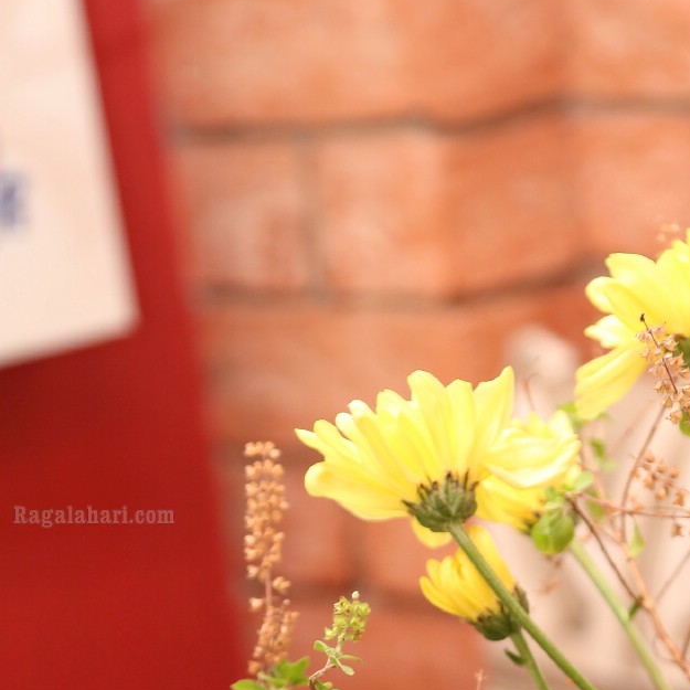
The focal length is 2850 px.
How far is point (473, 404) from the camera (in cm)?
71.6
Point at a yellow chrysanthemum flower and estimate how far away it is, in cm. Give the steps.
Position in the image: (439, 456)
Endpoints: (310, 466), (575, 453)
Size in the image = √((575 - 310)² + (466 - 453)²) = 265 px
Physical size ≈ 6.7 cm
Depth = focal length · physical size / size in the image = 2850 · 6.7 / 265 = 72.1 cm
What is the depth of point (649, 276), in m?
0.727
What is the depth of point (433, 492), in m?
0.718
